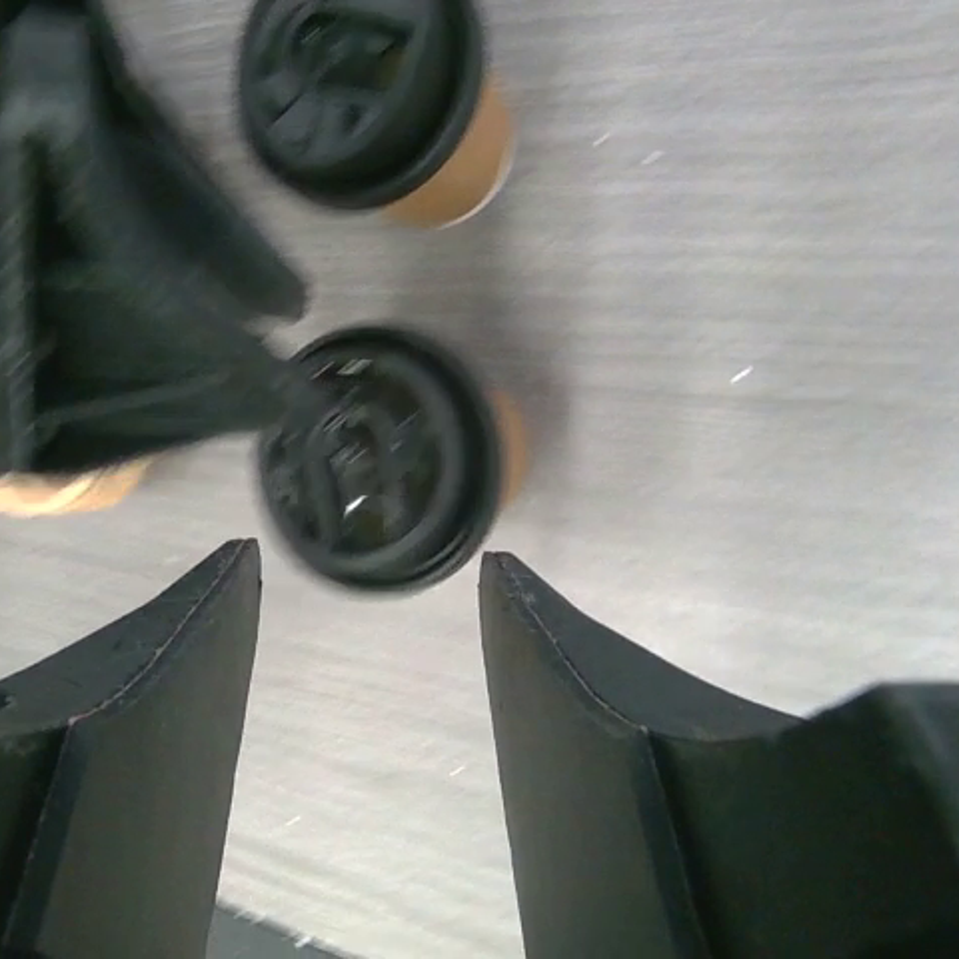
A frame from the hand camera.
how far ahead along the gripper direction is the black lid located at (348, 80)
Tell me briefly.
Looks like 16.9cm.
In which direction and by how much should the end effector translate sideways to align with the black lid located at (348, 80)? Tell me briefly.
Looks like 0.8cm to the left.
